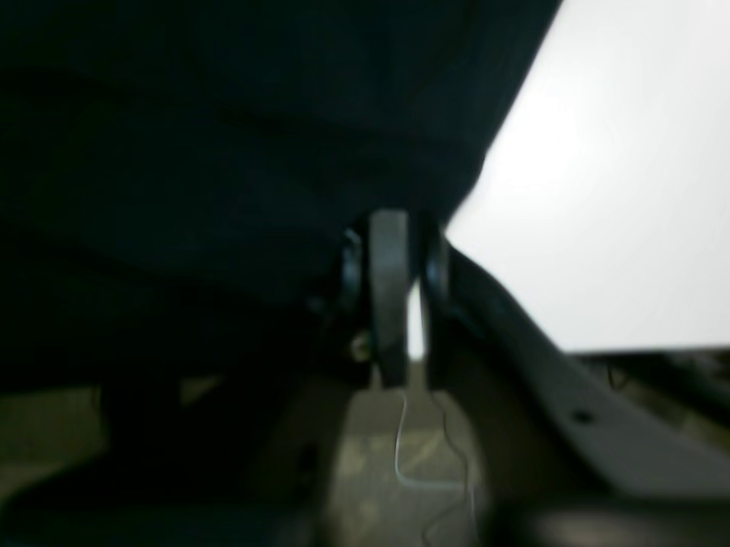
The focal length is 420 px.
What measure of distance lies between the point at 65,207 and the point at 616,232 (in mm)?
193

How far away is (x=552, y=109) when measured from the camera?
0.486 feet

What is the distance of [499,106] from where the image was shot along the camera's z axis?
14.1 cm

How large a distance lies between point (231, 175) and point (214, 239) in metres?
0.021

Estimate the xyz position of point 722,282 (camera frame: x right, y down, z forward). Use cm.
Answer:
(16.3, 0.4, 17.3)

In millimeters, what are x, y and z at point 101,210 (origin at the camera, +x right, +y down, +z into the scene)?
(-78, -19, 133)

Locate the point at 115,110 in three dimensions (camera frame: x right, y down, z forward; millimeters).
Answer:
(-74, -49, 133)

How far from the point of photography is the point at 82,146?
13.2 cm

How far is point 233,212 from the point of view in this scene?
137 mm

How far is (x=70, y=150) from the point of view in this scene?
0.431 ft

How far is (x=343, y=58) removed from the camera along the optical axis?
13.4 centimetres

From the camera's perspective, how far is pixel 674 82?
0.504 ft

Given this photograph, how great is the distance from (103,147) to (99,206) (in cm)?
1.7

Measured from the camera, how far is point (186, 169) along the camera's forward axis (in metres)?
0.135

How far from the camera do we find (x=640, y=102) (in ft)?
0.502

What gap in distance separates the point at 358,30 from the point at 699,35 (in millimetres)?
137

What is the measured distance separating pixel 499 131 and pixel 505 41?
0.100 feet

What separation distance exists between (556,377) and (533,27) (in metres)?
0.135
